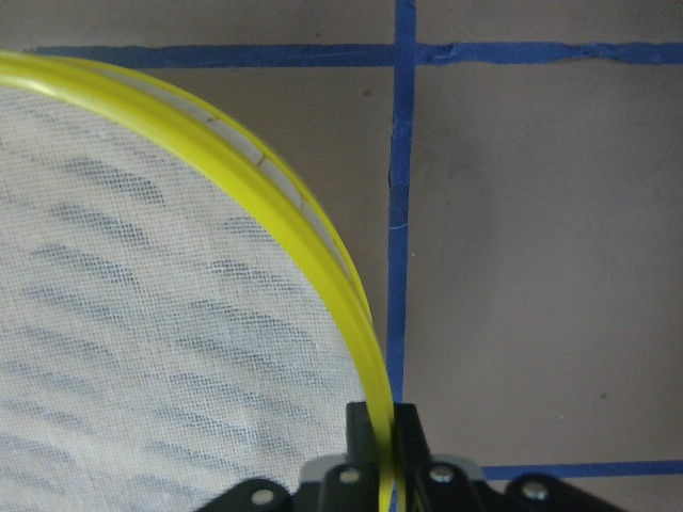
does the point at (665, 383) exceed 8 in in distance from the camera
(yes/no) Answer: Yes.
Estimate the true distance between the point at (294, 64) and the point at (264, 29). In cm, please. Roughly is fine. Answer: Roughly 2 cm.
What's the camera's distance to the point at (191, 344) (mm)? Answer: Roughly 167 mm.
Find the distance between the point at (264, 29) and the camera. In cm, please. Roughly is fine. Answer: Roughly 23 cm.
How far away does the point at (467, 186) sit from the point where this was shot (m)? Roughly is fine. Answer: Roughly 0.25 m.
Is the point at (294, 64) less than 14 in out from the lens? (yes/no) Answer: Yes.
